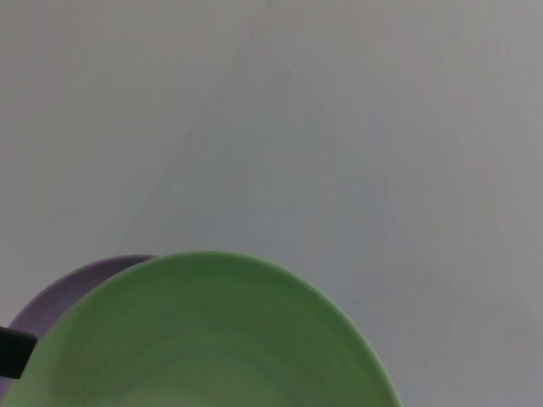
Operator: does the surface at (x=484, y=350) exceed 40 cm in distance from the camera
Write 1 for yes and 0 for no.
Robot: 1
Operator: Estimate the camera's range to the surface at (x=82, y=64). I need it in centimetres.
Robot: 63.7 cm
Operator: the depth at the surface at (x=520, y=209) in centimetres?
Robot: 55.3 cm
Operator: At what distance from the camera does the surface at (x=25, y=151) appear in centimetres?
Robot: 61.2 cm
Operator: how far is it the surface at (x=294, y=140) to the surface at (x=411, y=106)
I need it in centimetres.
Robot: 14.0 cm
